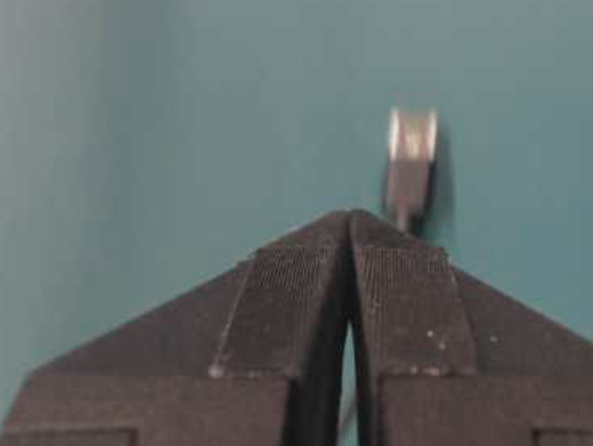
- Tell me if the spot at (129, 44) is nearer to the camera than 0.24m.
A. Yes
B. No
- B
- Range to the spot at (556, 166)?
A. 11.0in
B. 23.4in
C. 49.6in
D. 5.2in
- A
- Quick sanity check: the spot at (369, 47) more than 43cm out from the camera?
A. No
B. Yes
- A
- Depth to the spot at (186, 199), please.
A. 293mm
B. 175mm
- A
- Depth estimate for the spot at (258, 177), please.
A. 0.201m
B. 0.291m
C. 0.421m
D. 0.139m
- B
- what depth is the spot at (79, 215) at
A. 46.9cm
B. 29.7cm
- B
